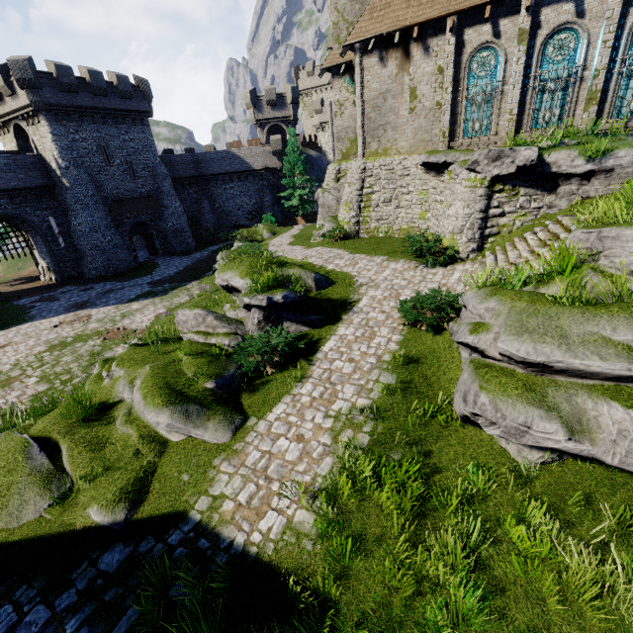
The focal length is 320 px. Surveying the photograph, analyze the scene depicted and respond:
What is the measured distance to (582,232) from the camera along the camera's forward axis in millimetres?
6859

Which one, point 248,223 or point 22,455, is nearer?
point 22,455

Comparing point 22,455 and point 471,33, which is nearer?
point 22,455

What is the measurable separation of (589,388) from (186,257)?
3553 cm

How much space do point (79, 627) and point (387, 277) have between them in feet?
40.4

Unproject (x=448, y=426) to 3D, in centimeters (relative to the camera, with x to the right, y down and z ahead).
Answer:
(285, 238, 682)

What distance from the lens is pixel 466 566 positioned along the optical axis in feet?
14.3

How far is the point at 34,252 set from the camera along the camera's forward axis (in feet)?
105

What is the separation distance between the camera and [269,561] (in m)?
4.77

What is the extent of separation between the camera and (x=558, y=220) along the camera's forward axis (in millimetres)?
11594

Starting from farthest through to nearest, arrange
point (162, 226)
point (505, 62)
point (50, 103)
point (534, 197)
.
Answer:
point (162, 226)
point (50, 103)
point (505, 62)
point (534, 197)

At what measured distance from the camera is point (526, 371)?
5637 mm

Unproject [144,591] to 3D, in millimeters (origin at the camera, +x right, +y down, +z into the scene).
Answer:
(-2495, 4005, 4602)

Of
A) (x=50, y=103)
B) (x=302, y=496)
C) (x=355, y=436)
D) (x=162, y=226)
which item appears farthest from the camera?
(x=162, y=226)

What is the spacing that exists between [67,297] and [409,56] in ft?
96.1

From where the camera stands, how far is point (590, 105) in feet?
45.2

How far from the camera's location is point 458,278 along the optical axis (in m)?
11.9

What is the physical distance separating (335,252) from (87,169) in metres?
27.2

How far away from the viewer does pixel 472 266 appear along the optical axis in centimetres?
1265

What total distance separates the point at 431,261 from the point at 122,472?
12.4m

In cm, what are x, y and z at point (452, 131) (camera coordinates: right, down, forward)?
(724, -987, 1684)

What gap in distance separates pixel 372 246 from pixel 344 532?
1439 cm

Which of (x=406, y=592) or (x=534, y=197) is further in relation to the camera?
(x=534, y=197)
